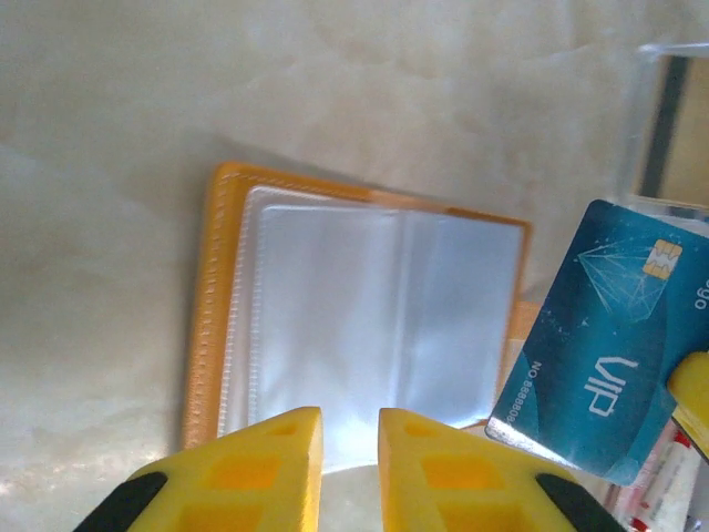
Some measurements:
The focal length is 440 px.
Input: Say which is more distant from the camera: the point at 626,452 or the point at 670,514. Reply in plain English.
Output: My answer is the point at 670,514.
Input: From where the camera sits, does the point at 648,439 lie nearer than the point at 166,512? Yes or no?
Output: no
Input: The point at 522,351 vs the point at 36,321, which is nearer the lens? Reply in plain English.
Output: I'd say the point at 36,321.
